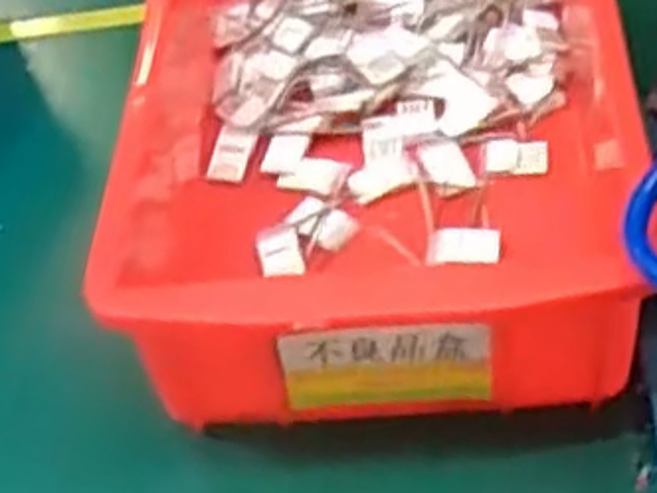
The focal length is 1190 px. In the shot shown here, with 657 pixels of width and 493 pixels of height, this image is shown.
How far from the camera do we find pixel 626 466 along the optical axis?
11.65 inches

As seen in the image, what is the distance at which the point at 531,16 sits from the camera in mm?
389

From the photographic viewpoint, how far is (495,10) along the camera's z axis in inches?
15.50

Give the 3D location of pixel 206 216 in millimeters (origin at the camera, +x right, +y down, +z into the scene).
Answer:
(-35, -9, 349)

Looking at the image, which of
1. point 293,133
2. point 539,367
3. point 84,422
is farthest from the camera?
point 293,133

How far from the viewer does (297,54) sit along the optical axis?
391mm

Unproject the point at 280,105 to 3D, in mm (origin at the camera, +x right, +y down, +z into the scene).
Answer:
(-15, -45, 378)

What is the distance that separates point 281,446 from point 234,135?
0.106 m

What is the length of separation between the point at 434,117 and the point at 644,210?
0.409 feet

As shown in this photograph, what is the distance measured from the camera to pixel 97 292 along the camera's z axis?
0.274 meters

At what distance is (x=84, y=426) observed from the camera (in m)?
0.330

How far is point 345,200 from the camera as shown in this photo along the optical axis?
35.5 centimetres

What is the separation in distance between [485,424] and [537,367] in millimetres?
29

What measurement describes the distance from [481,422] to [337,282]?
0.071 meters

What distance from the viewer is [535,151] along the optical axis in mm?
355

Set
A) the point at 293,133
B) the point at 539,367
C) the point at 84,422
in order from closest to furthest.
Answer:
the point at 539,367 → the point at 84,422 → the point at 293,133

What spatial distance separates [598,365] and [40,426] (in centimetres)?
15.3

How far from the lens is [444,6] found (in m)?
0.399

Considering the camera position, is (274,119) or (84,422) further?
(274,119)

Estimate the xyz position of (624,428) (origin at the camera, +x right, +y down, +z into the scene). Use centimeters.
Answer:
(7.6, 4.7, 30.3)

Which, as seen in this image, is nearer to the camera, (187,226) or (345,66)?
(187,226)

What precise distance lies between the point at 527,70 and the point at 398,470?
139mm
